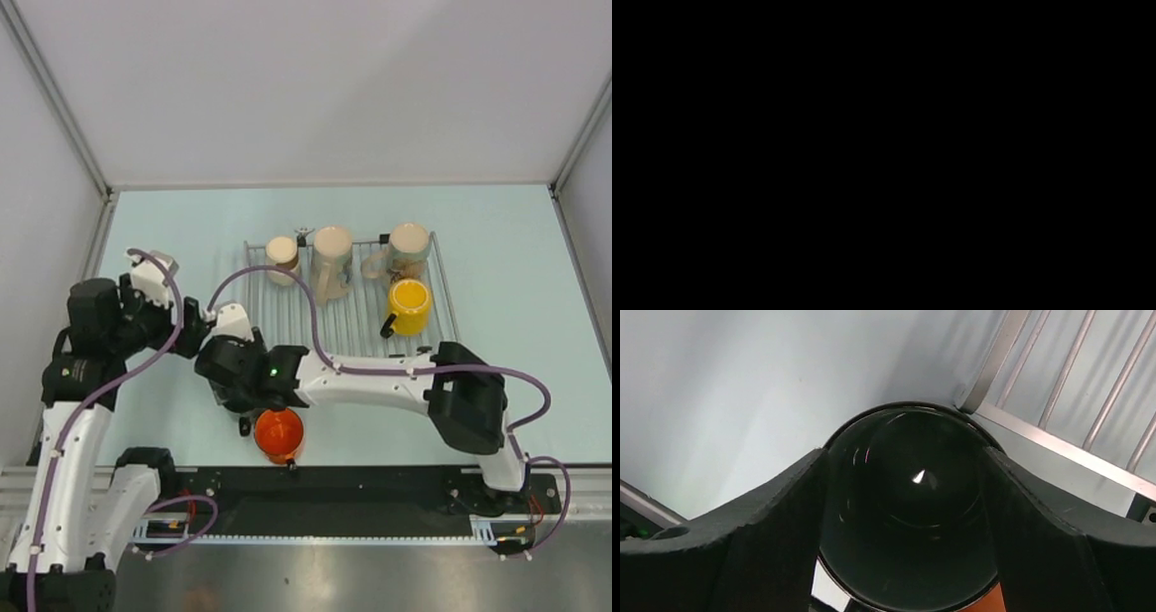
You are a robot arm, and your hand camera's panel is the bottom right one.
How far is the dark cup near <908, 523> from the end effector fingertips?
8 centimeters

